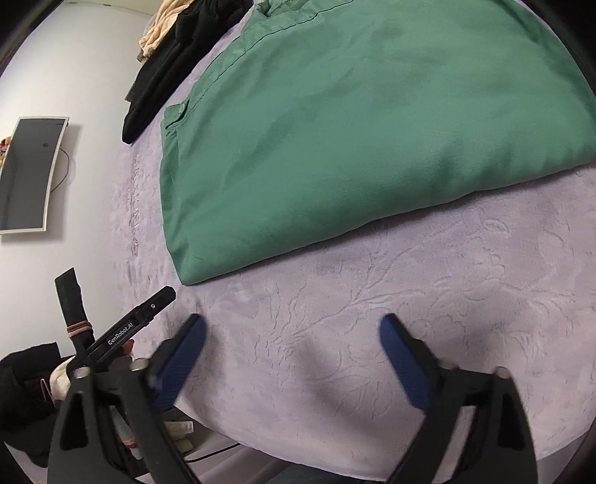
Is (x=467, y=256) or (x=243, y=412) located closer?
(x=467, y=256)

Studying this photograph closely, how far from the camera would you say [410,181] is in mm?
104

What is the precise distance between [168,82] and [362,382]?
564 millimetres

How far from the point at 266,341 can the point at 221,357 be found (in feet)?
0.28

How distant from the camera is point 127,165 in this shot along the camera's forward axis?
451 millimetres

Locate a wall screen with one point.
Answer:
(31, 171)

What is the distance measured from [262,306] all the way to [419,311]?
13.3cm

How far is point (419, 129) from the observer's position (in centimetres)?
9.6

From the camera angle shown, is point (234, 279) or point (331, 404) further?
point (234, 279)

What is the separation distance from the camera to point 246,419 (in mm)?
227

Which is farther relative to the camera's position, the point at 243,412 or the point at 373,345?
the point at 243,412

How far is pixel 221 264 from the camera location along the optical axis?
212 mm

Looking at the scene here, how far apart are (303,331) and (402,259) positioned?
0.317ft

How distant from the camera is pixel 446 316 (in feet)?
0.39

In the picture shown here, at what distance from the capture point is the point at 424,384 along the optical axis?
2.52 inches

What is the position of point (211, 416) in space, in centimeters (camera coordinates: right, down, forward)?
(-12.9, 25.3, 27.8)

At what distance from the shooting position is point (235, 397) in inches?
9.27

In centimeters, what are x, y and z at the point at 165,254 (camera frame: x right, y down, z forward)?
(-20.3, 0.0, 32.5)
